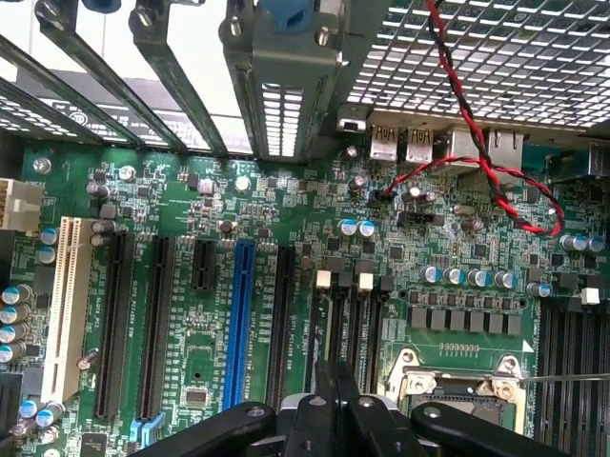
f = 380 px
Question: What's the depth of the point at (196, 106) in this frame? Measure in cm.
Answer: 12.6 cm

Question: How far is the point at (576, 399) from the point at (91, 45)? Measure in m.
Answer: 0.265 m

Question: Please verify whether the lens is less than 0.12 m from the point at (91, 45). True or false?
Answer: true

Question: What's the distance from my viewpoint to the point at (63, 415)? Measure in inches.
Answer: 7.3 in

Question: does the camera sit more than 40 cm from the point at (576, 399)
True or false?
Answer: false

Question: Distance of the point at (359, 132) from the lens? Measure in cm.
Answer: 17.7 cm

